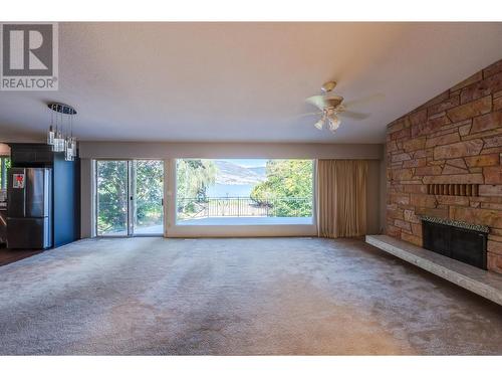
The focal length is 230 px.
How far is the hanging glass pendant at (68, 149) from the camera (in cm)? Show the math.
Edges: (69, 138), (69, 161)
True size ≈ 31.8 cm
Apparent size = 161 - 138 = 23 px
Distance from the camera = focal length × true size / apparent size = 230 × 31.8 / 23 = 318.0 cm
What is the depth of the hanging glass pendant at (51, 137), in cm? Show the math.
Edges: (52, 125), (51, 145)
True size ≈ 25.7 cm
Apparent size = √((52 - 51)² + (145 - 125)²) = 20 px
Distance from the camera = focal length × true size / apparent size = 230 × 25.7 / 20 = 295.6 cm
